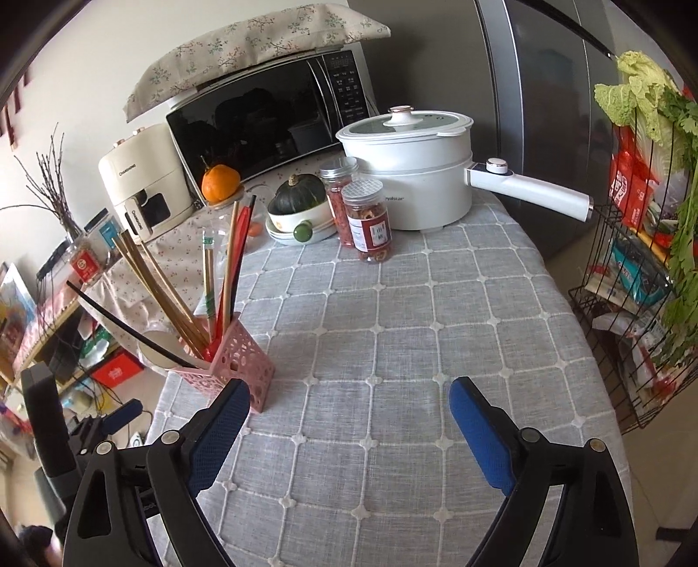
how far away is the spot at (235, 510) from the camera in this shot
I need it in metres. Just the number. 0.201
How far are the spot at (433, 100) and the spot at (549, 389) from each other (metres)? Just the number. 0.696
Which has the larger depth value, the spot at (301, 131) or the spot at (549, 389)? spot at (301, 131)
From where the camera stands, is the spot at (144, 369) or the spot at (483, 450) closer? spot at (483, 450)
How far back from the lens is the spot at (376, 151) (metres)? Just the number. 0.337
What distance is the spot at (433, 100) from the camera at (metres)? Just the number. 0.524
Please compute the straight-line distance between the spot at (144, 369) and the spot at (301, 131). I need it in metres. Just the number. 1.014
